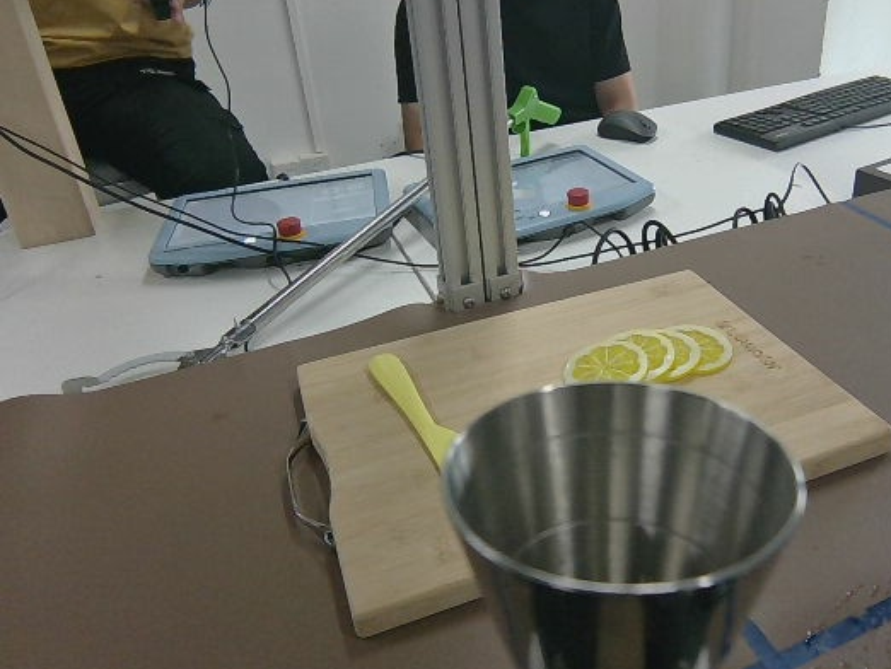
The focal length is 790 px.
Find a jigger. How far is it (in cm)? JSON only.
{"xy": [623, 514], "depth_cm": 17.6}
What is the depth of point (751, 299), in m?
0.659
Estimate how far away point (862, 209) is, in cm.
80.6
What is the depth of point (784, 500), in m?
0.145
